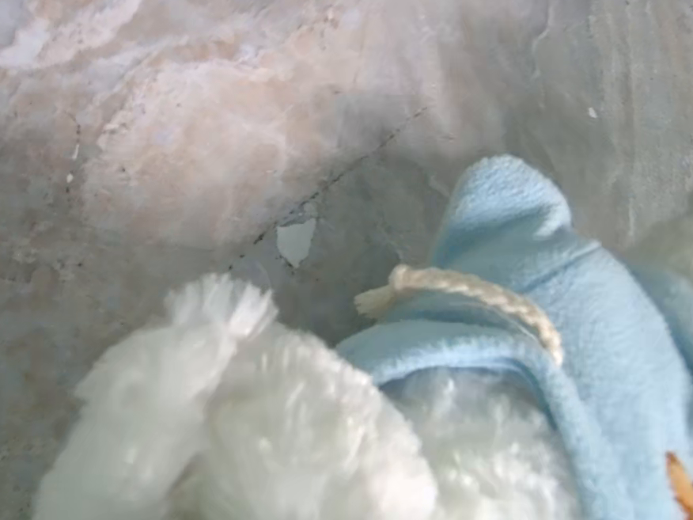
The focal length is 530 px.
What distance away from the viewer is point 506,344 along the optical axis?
12.3 cm

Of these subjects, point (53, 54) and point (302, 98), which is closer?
point (53, 54)

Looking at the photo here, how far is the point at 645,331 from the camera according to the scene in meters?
0.142

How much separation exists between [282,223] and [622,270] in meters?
0.109

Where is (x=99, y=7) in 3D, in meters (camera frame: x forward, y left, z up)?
(0.169, 0.083, 0.078)

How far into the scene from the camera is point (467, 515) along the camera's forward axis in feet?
0.338

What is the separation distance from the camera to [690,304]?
0.154 meters

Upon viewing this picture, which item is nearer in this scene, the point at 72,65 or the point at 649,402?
the point at 649,402

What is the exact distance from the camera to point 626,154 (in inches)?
14.56

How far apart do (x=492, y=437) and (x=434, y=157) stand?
161mm

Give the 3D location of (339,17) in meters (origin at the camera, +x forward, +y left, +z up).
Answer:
(0.236, 0.004, 0.100)

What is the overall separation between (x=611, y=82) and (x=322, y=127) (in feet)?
0.841

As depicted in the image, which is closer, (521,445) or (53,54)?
(521,445)

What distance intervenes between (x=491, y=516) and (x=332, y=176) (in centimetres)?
13.8

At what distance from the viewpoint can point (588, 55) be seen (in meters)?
0.369

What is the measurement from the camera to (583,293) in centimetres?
14.4

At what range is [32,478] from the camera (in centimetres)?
13.3

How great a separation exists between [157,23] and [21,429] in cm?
12.9

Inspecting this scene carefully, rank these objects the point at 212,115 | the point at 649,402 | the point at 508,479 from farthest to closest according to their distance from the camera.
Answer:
the point at 212,115 > the point at 649,402 > the point at 508,479

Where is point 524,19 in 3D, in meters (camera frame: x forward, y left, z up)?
(0.329, -0.105, 0.135)

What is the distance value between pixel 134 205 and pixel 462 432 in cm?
11.5

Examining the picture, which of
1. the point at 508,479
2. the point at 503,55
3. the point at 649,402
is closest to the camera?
the point at 508,479

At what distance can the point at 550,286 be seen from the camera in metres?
0.146
